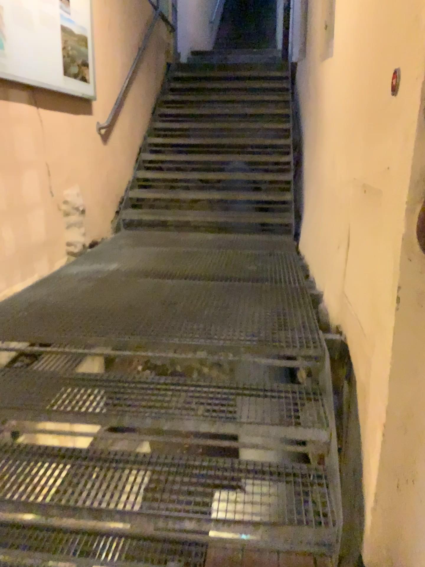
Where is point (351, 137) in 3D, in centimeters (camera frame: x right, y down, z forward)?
(60, -59, 201)

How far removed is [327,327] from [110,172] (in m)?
2.82

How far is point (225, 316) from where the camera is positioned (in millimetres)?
2279

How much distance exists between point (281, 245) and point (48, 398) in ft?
8.22

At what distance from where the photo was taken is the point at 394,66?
1.28m

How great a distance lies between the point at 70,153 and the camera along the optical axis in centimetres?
345

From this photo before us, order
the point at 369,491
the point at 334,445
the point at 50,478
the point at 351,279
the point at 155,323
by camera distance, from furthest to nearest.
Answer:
the point at 155,323 → the point at 351,279 → the point at 334,445 → the point at 50,478 → the point at 369,491

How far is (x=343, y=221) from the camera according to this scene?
2.17 meters

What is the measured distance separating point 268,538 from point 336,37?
261 centimetres

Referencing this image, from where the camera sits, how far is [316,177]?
11.8 ft

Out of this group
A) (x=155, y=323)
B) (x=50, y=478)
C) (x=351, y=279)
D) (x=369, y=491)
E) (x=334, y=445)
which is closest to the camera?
(x=369, y=491)

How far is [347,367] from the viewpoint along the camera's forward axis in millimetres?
1964

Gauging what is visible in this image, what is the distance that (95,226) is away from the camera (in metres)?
3.97

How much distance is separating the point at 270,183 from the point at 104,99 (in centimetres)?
171

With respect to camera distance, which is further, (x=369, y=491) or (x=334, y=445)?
(x=334, y=445)

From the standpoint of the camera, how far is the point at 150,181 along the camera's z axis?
15.8 feet

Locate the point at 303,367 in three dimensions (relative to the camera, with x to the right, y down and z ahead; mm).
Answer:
(394, 389, 2037)

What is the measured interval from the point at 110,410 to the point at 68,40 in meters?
2.62

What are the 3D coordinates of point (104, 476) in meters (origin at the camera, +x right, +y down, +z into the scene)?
(-0.38, 0.71, 1.69)

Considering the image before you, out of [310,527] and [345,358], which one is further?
[345,358]

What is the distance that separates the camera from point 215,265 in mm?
3271

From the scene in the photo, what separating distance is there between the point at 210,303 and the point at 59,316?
0.75 metres

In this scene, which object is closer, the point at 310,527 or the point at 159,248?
the point at 310,527
